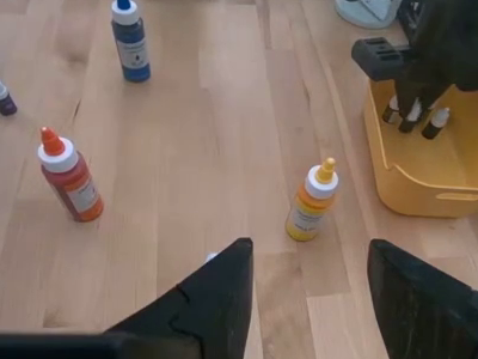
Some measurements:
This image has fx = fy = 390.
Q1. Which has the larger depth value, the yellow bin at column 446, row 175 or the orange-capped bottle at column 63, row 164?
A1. the yellow bin

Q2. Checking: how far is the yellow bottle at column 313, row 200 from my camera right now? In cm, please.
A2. 34.3 centimetres

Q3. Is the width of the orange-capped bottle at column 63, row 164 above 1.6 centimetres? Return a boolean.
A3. true

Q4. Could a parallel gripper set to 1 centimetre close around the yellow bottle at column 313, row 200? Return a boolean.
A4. false

